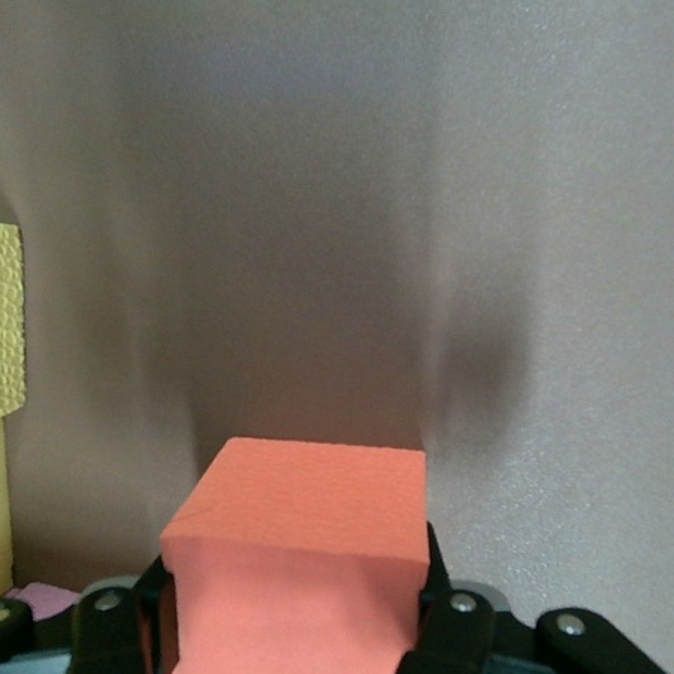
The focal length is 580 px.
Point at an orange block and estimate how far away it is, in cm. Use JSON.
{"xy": [298, 546], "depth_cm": 12.2}
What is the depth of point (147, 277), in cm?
17.3
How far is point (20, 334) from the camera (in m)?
0.180
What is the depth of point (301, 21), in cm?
15.4
